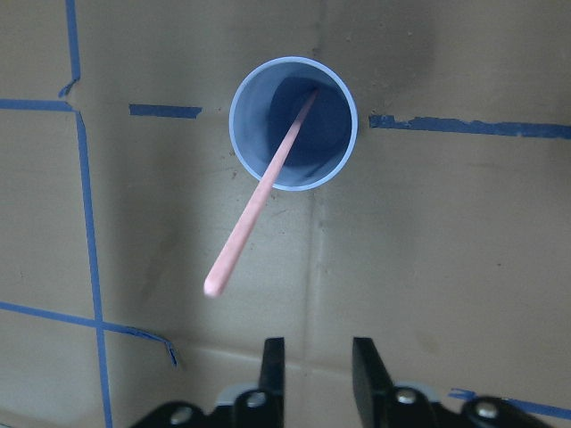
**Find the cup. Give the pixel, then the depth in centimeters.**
(332, 134), 34 centimeters

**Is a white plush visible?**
No

